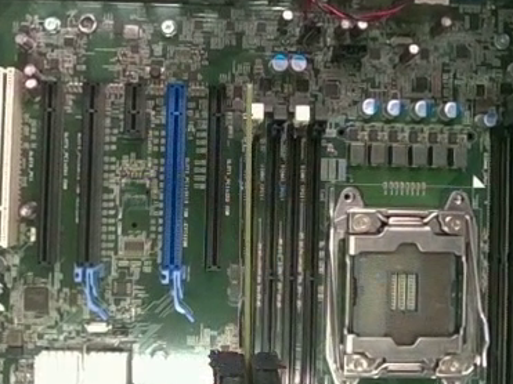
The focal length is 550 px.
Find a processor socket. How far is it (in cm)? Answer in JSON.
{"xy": [404, 303], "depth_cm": 27.3}
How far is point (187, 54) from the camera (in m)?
0.277
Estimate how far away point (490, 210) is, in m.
0.277
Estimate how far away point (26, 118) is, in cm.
27.3
